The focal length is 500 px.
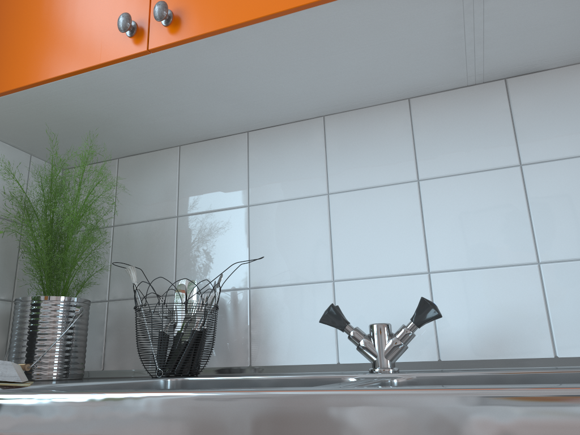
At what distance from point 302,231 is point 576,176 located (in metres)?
0.52

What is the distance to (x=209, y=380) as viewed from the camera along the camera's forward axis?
0.87m

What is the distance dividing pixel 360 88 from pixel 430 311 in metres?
0.47

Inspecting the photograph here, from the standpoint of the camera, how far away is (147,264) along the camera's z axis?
119 centimetres

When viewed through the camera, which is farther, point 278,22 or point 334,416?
point 278,22

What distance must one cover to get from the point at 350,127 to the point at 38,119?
0.69 metres

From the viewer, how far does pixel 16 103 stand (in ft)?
3.41

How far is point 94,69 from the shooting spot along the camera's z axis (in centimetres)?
93

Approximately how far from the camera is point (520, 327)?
0.87 m

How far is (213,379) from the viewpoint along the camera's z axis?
87cm

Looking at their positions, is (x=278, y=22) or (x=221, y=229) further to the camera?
(x=221, y=229)

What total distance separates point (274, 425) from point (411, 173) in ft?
2.57

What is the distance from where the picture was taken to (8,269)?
117 cm

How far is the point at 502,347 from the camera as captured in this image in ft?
2.85

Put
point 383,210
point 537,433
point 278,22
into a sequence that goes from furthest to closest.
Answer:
point 383,210 > point 278,22 > point 537,433

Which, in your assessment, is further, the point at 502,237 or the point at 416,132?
the point at 416,132

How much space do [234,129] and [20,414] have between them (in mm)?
871

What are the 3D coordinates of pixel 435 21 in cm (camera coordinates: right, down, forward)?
(26, -31, 83)

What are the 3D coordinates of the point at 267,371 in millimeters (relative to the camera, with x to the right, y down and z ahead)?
(-15, 321, 1006)

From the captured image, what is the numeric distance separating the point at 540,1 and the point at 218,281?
750mm

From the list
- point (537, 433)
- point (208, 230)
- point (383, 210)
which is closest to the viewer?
point (537, 433)

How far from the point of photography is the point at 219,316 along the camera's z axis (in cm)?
109

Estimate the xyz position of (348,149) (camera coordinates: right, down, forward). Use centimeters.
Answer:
(16, -13, 108)
